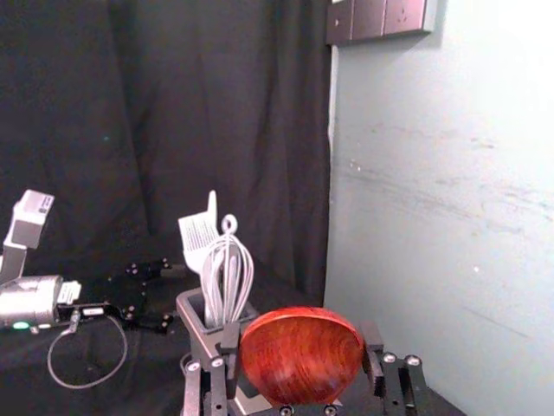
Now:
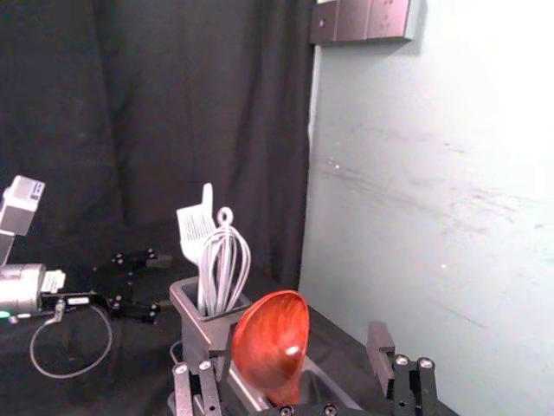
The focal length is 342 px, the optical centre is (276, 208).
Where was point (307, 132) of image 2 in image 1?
[327, 134]
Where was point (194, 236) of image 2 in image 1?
[196, 245]
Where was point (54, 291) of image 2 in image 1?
[70, 302]
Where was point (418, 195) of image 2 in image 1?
[445, 195]
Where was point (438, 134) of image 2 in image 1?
[464, 130]
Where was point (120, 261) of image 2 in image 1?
[135, 271]
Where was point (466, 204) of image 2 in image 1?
[498, 203]
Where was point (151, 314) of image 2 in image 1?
[164, 324]
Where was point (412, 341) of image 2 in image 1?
[445, 350]
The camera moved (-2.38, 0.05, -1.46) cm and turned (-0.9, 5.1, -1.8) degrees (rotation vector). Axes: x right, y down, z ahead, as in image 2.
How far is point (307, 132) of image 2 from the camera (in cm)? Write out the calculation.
Same point in image 1: (327, 134)
Lens distortion: small
Corrected for the turn = (327, 134) rotated by (0.9, -5.1, 1.8) degrees = (299, 130)
Disparity in x = 299 - 307 = -8 px, too small to triangulate
Depth by eye ≈ 92.5 cm
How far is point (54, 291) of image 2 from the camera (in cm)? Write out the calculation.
Same point in image 1: (70, 302)
Lens distortion: small
Corrected for the turn = (70, 302) rotated by (0.9, -5.1, 1.8) degrees = (24, 294)
Disparity in x = 24 - 54 = -30 px
Pixels from centre = 24 - 276 = -252 px
Depth = (focal length × move right - pixels from centre × move ahead) / disparity = (342 × (-2.38) - (-252) × (-1.46)) / (-30) = (-813.96 - 367.92) / (-30) = -1181.88 / (-30) = 39.4 cm
